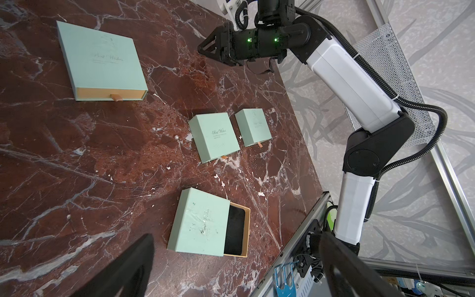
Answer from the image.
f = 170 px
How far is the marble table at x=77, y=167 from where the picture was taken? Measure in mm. 223 millimeters
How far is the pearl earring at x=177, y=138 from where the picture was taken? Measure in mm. 334 millimeters
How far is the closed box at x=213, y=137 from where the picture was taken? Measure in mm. 351 millimeters
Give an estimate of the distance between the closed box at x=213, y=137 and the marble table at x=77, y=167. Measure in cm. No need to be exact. 21 centimeters
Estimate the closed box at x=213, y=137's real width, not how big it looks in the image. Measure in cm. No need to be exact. 9 centimeters
